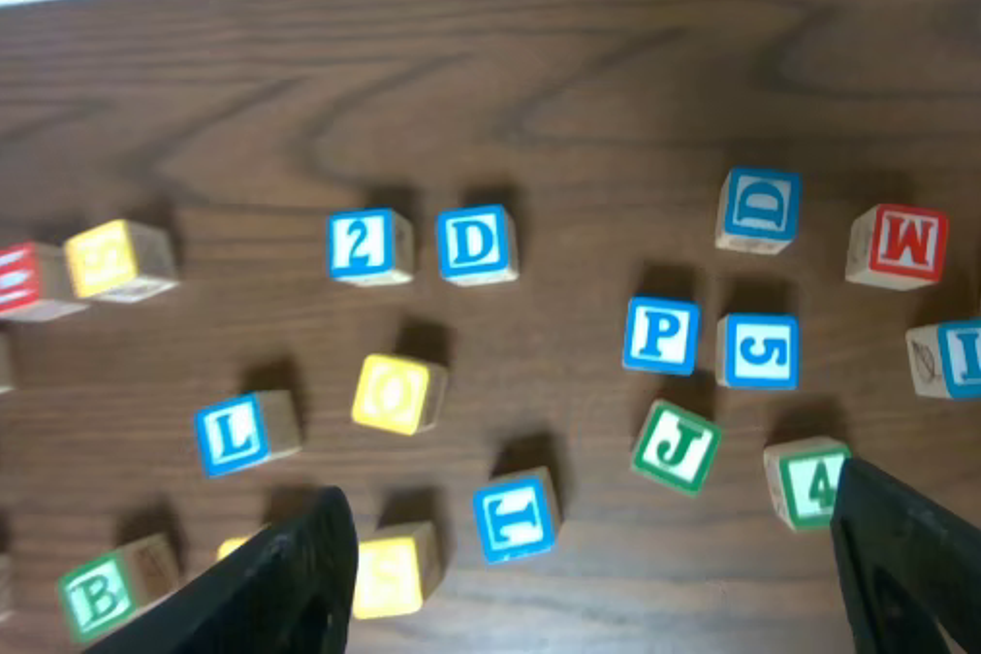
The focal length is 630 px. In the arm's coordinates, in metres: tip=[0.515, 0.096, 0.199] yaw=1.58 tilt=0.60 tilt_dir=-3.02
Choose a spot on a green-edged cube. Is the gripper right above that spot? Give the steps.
Green-edged cube: at (679, 443)
Going straight down, the gripper lands at: (612, 450)
Gap right in the picture ≈ 0.029 m
Gap up in the picture ≈ 0.005 m
Picture right, in the arm's axes = (cos(yaw), sin(yaw)) = (cos(1.58), sin(1.58)) = (-0.009, 1.000)
Picture up, in the arm's axes = (-sin(yaw), cos(yaw)) = (-1.000, -0.009)
Move = gap right × picture right + gap up × picture up = 0.029 × (-0.009, 1.000) + 0.005 × (-1.000, -0.009) = (-0.005, 0.029) m
Target = tip + move = (0.515, 0.096) + (-0.005, 0.029) = (0.510, 0.125) m
Distance to move = √((-0.005)² + 0.029²) = 0.029 m
Lined up (within 0.02 m)? 0.029 ≥ 0.02, so no
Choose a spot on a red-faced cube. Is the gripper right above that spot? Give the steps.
Red-faced cube: at (898, 235)
Going straight down, the gripper lands at: (612, 450)
Gap right in the picture ≈ 0.123 m
Gap up in the picture ≈ 0.091 m
Picture right, in the arm's axes = (cos(yaw), sin(yaw)) = (cos(1.58), sin(1.58)) = (-0.009, 1.000)
Picture up, in the arm's axes = (-sin(yaw), cos(yaw)) = (-1.000, -0.009)
Move = gap right × picture right + gap up × picture up = 0.123 × (-0.009, 1.000) + 0.091 × (-1.000, -0.009) = (-0.092, 0.122) m
Target = tip + move = (0.515, 0.096) + (-0.092, 0.122) = (0.423, 0.218) m
Distance to move = √((-0.092)² + 0.122²) = 0.153 m
Lined up (within 0.02 m)? 0.153 ≥ 0.02, so no
